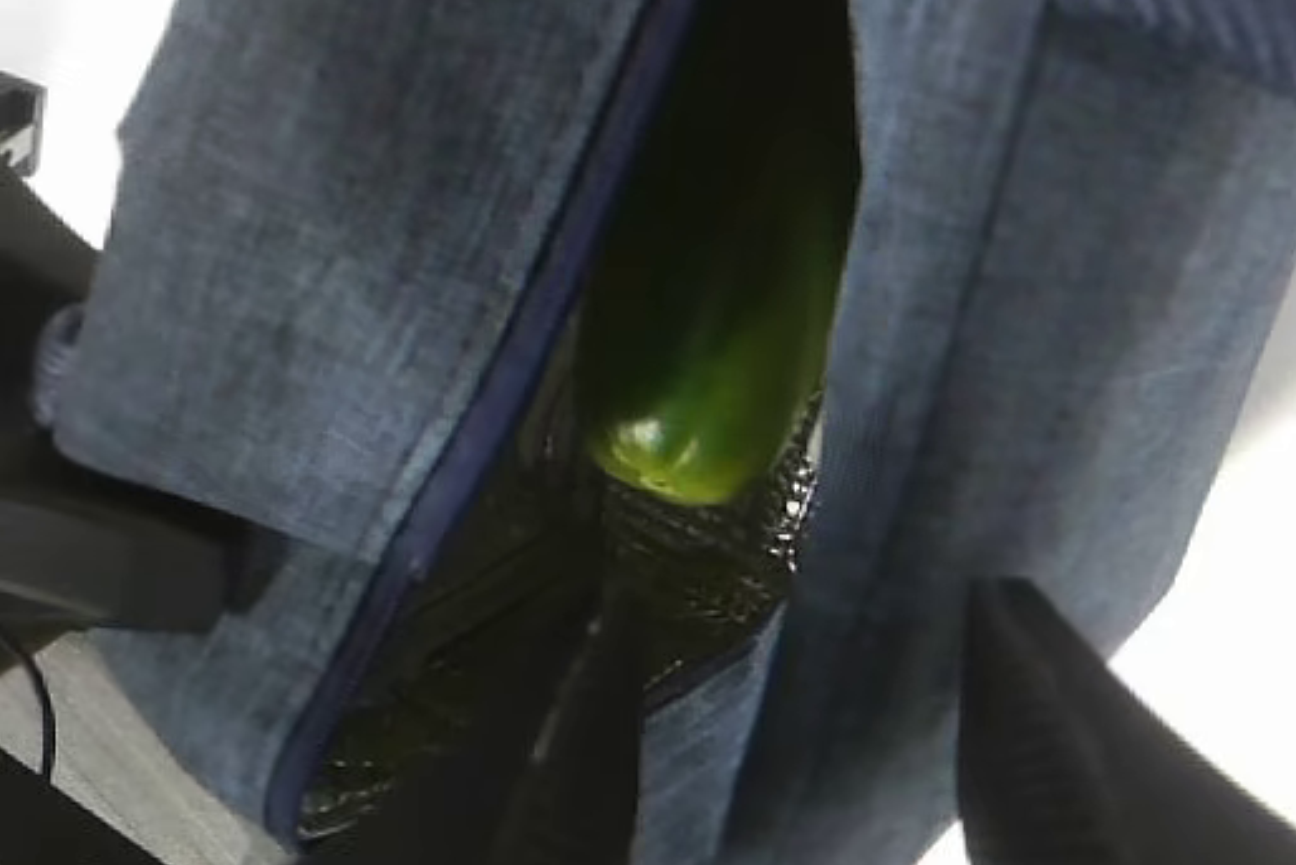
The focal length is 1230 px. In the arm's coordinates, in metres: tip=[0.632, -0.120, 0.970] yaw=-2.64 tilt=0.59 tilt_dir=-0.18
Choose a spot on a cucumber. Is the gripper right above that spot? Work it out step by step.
Cucumber: pixel (714, 364)
Spot straight below the gripper: (808, 657)
Gap right in the image ≈ -0.055 m
Gap up in the image ≈ 0.026 m
Image right, in the arm's axes = (cos(yaw), sin(yaw)) = (cos(-2.64), sin(-2.64)) = (-0.877, -0.481)
Image up, in the arm's axes = (-sin(yaw), cos(yaw)) = (0.481, -0.877)
Move = gap right * image right + gap up * image up = -0.055 * (-0.877, -0.481) + 0.026 * (0.481, -0.877) = (0.061, 0.004) m
New position = tip + move = (0.632, -0.120) + (0.061, 0.004) = (0.693, -0.116) m
Distance to move = sqrt(0.061^2 + 0.004^2) = 0.061 m
Lined up (within 0.02 m)? 0.061 >= 0.02, so no
